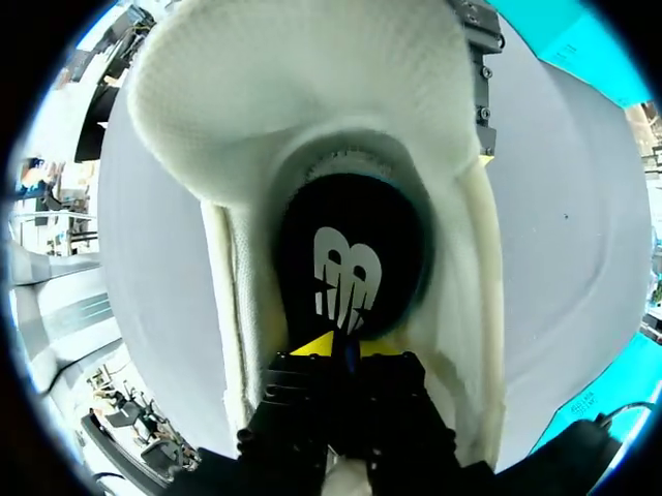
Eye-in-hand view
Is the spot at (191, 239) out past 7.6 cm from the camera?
Yep
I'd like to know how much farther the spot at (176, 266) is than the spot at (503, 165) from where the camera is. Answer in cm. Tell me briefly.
4 cm.
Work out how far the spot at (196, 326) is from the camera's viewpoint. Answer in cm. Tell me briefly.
Maybe 15 cm.
